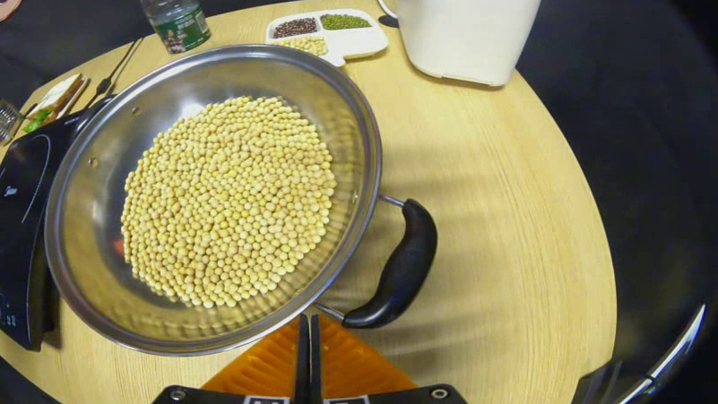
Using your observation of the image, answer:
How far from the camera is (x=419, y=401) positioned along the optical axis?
0.063 metres

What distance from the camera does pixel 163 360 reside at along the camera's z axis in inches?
6.15

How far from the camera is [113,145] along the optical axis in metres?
0.203

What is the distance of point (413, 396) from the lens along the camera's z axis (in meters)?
0.066

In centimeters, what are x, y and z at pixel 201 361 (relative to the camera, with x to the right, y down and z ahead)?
(-10.7, 13.0, 15.9)

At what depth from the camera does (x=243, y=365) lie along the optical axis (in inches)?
3.31

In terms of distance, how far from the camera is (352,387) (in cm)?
7.7

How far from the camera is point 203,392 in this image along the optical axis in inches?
2.26

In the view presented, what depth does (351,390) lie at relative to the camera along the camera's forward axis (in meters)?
0.076

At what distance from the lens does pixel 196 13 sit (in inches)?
9.35

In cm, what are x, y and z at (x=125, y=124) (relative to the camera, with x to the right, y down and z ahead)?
(-21.5, -9.0, 20.7)

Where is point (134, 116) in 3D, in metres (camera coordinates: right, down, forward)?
(-0.207, -0.099, 0.210)
